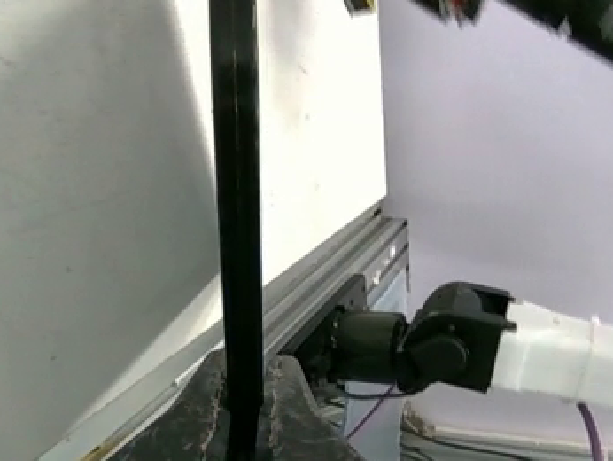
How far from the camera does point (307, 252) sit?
562 millimetres

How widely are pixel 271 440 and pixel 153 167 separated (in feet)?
0.92

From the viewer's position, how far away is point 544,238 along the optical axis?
2.644ft

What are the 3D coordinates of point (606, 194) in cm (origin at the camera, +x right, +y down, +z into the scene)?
(32.6, -3.8, 77.0)

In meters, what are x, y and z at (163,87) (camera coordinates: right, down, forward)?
(-0.074, -0.073, 0.366)

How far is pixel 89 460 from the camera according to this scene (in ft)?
1.00

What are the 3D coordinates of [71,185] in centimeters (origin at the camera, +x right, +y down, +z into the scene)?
(-10.1, -1.9, 29.7)

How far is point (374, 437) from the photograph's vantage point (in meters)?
0.75

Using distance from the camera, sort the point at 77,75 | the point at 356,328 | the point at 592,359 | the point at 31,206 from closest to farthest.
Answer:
the point at 31,206 → the point at 77,75 → the point at 592,359 → the point at 356,328

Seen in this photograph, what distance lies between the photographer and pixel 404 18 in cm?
78.9

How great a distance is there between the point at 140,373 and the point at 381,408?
479 mm

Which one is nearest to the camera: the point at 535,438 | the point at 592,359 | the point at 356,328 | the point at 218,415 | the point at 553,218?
the point at 218,415

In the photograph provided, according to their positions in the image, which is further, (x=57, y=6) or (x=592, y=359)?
(x=592, y=359)

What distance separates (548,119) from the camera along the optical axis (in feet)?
2.53

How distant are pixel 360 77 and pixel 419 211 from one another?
213mm

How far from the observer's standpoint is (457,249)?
0.84 meters

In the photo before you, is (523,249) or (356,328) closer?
(356,328)

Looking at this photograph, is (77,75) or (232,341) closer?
(232,341)

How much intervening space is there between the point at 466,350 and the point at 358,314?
0.344 feet

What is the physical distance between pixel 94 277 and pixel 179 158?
95 mm

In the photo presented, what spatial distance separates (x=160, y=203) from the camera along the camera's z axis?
361mm

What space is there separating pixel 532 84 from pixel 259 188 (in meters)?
0.73

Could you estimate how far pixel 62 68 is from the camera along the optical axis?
29.2 cm
